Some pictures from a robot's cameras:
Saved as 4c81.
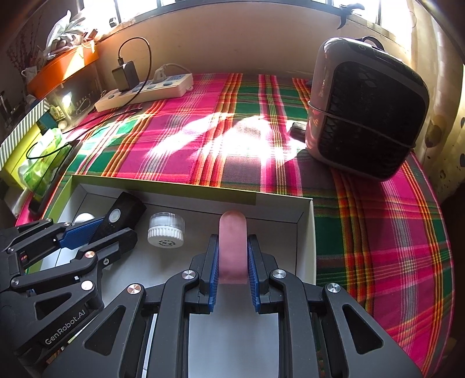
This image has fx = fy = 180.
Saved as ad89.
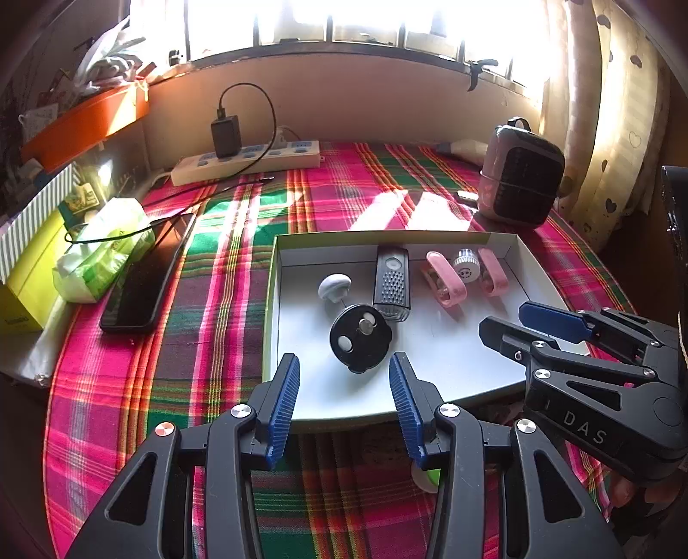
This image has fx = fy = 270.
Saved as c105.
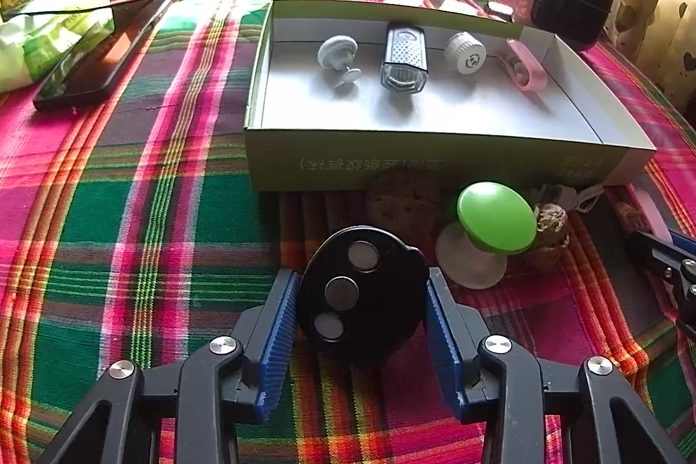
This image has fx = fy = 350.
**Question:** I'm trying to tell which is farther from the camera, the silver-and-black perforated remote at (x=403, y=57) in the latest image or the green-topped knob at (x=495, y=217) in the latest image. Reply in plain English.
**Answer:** Between the silver-and-black perforated remote at (x=403, y=57) in the latest image and the green-topped knob at (x=495, y=217) in the latest image, the more distant from the lens is the silver-and-black perforated remote.

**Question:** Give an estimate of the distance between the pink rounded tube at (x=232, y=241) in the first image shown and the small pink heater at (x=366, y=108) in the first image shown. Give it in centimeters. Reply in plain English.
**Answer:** distance from the pink rounded tube at (x=232, y=241) in the first image shown to the small pink heater at (x=366, y=108) in the first image shown is roughly 14.4 cm

